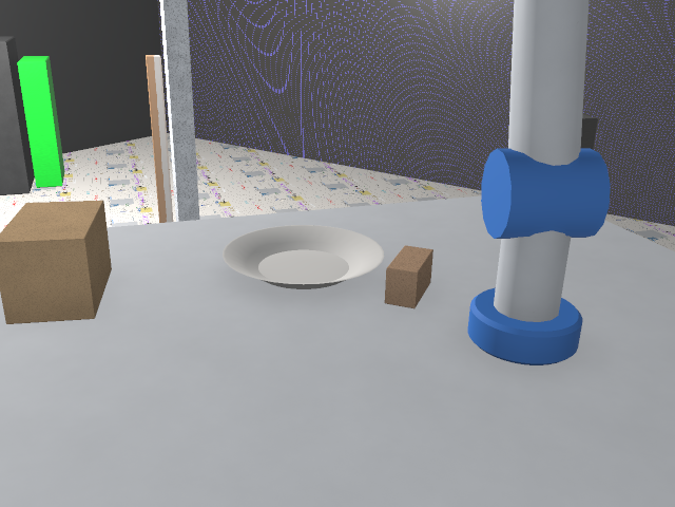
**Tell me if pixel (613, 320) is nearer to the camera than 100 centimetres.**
Yes.

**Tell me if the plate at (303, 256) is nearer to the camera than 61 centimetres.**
No.

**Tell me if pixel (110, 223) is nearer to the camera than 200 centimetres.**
No.

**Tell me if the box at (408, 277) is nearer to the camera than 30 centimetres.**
No.

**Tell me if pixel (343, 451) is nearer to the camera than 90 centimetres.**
Yes.

